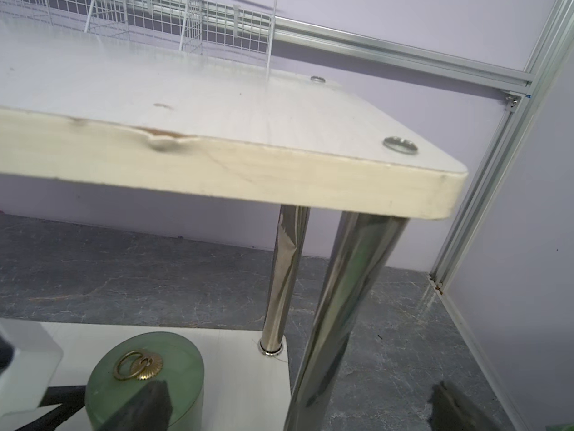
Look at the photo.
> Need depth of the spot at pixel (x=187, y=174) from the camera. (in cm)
Around 8.2 cm.
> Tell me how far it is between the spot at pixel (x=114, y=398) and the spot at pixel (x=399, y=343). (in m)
It's about 0.439 m.
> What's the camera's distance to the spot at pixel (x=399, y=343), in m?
Maybe 0.507 m.
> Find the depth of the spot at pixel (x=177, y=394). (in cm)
Approximately 22.1 cm.
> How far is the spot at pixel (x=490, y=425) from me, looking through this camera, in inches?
Close to 2.7 in.
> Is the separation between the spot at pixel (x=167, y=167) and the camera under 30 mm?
No
